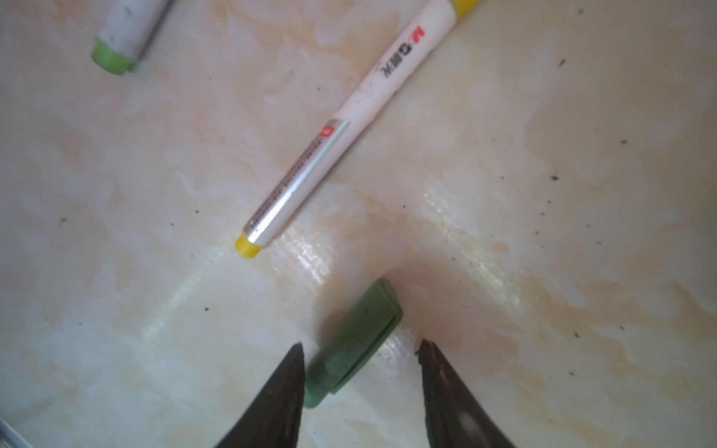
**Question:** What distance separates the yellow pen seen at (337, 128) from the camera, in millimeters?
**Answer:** 80

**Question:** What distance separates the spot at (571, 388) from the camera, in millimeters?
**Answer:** 96

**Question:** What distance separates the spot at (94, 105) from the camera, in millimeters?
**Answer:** 98

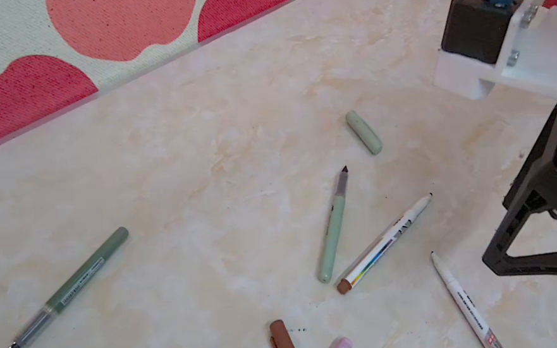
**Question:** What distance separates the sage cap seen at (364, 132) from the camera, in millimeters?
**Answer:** 443

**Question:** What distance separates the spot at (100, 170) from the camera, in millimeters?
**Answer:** 439

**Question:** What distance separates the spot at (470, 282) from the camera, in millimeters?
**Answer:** 333

